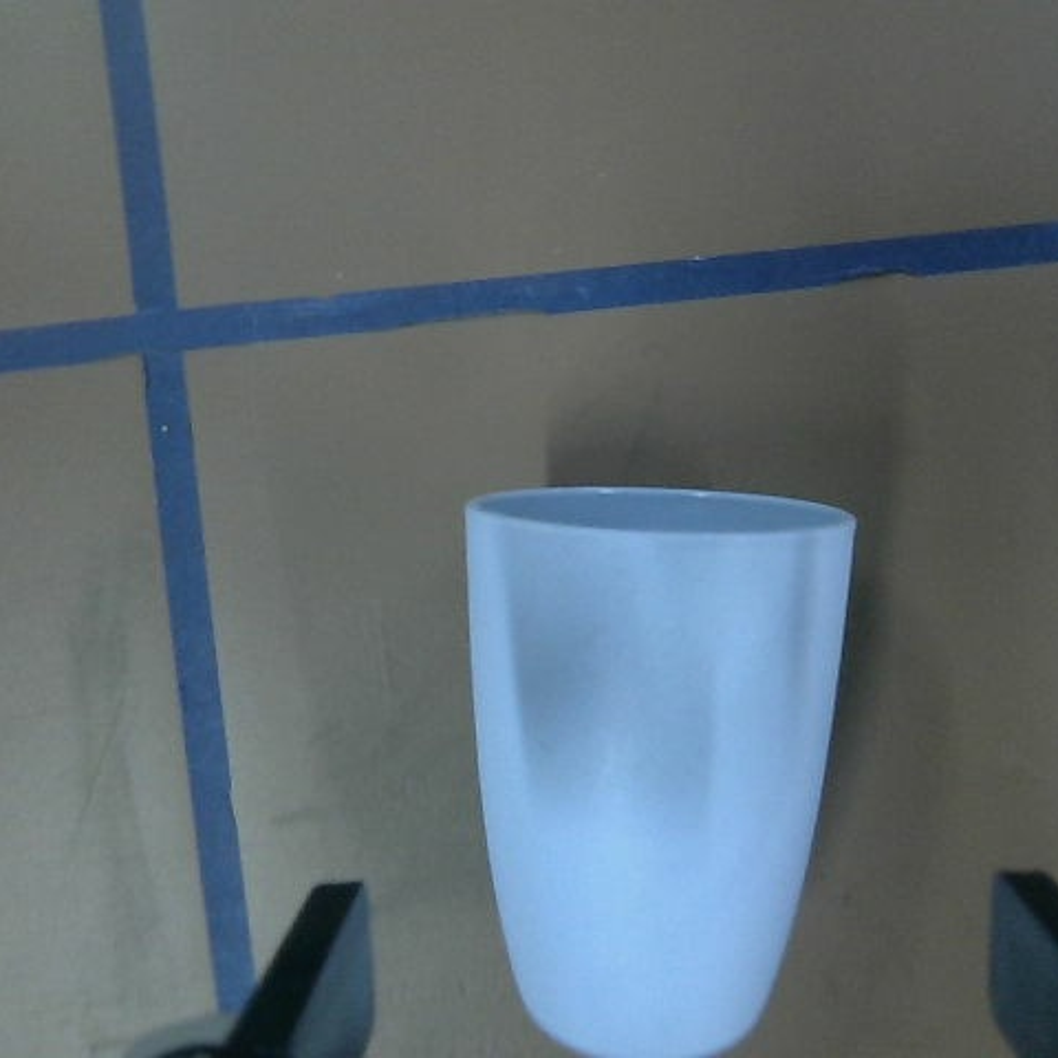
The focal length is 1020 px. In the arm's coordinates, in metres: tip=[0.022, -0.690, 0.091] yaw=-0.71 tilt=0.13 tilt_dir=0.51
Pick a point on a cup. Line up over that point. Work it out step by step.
Cup: pixel (660, 748)
Where the gripper would land: (657, 851)
Error right in the image ≈ 0.001 m
Error up in the image ≈ 0.019 m
Image right, in the arm's axes = (cos(yaw), sin(yaw)) = (cos(-0.71), sin(-0.71)) = (0.758, -0.652)
Image up, in the arm's axes = (-sin(yaw), cos(yaw)) = (0.652, 0.758)
Move = error right × image right + error up × image up = 0.001 × (0.758, -0.652) + 0.019 × (0.652, 0.758) = (0.013, 0.014) m
New position = tip + move = (0.022, -0.690) + (0.013, 0.014) = (0.035, -0.676) m
Length of the move = √(0.013² + 0.014²) = 0.019 m
Lined up to begin with (within 0.02 m)? 0.019 < 0.02, so yes
